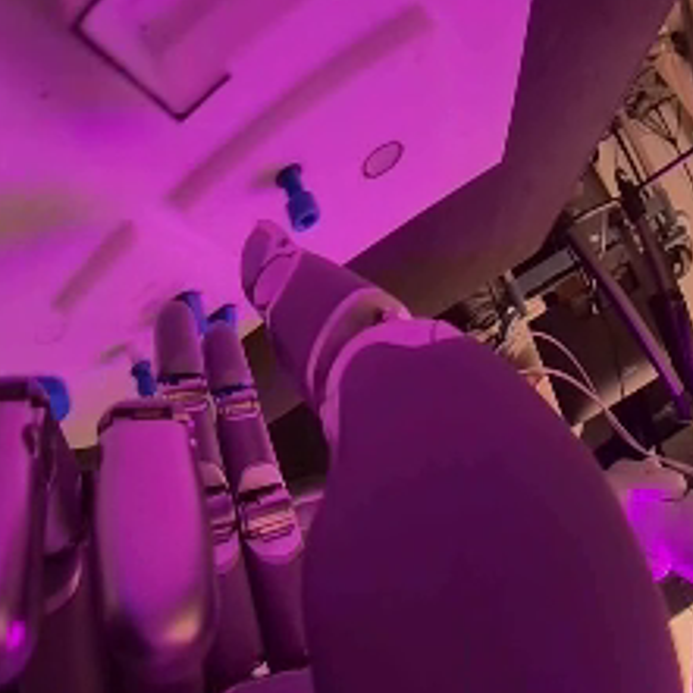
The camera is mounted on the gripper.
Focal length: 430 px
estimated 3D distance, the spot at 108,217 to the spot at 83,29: 3.3 inches
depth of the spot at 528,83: 8.5 inches
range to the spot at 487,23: 6.2 inches
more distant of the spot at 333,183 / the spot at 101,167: the spot at 333,183
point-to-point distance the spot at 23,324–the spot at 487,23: 8.8 inches
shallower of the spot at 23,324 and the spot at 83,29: the spot at 83,29
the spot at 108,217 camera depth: 5.6 inches
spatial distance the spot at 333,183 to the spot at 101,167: 4.2 inches
